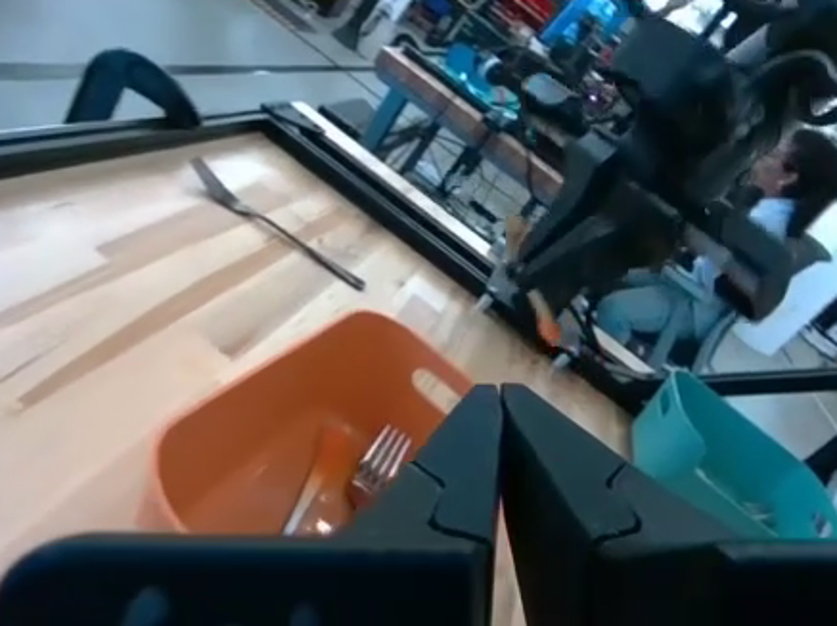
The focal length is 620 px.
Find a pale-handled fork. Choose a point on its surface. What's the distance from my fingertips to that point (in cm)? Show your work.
Where the fingertips would meet: at (505, 414), depth: about 11.0 cm
Pale-handled fork: at (391, 445), depth: about 37.6 cm
Ahead = object depth - fingertip depth = 37.6 - 11.0 = 26.6 cm
Right of the fingertips: about -4.4 cm
Down from the fingertips: about 6.5 cm
Distance = sqrt(ahead^2 + right^2 + down^2) = sqrt(26.6^2 + (-4.4)^2 + 6.5^2) = 27.7 cm
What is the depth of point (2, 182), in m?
0.378
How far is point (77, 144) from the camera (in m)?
0.430
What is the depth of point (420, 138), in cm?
258.1
